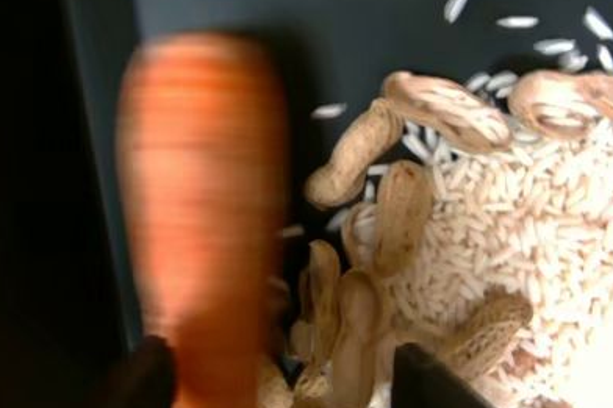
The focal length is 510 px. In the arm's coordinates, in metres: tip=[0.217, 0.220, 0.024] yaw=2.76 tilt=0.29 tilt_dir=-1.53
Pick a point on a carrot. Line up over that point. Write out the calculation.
Carrot: at (200, 127)
Spot straight below the gripper: (292, 311)
Error right in the image ≈ -0.015 m
Error up in the image ≈ 0.043 m
Image right, in the arm's axes = (cos(yaw), sin(yaw)) = (cos(2.76), sin(2.76)) = (-0.928, 0.372)
Image up, in the arm's axes = (-sin(yaw), cos(yaw)) = (-0.372, -0.928)
Move = error right × image right + error up × image up = -0.015 × (-0.928, 0.372) + 0.043 × (-0.372, -0.928) = (-0.002, -0.045) m
Target = tip + move = (0.217, 0.220) + (-0.002, -0.045) = (0.215, 0.175) m
Distance to move = √((-0.002)² + (-0.045)²) = 0.045 m
Lined up before the move (within 0.02 m)? 0.045 ≥ 0.02, so no
